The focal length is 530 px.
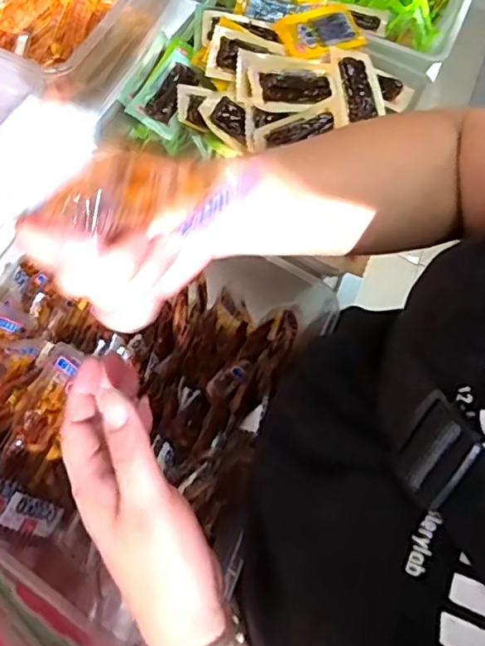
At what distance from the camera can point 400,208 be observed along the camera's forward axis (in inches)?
12.78

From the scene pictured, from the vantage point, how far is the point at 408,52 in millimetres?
604

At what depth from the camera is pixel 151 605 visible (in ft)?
0.933

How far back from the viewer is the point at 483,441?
234 mm

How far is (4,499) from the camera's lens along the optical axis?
1.485ft

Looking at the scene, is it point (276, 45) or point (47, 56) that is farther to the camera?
point (276, 45)

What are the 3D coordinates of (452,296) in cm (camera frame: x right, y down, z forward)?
(9.3, -1.8, 26.7)

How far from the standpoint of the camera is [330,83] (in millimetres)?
551

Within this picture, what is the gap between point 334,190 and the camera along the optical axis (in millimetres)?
305

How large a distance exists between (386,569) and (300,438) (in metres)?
0.090

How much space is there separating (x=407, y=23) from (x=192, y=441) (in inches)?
23.32

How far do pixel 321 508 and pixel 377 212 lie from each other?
154mm

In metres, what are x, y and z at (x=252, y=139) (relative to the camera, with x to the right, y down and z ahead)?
(0.011, -0.185, 0.514)

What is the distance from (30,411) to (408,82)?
537 millimetres

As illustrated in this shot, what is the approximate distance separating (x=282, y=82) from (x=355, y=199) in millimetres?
285

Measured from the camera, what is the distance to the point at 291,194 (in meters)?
0.293

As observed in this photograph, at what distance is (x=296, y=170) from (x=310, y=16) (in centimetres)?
38.6

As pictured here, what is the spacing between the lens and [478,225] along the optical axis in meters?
0.346

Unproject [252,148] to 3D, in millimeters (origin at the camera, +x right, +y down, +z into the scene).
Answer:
(11, -176, 515)
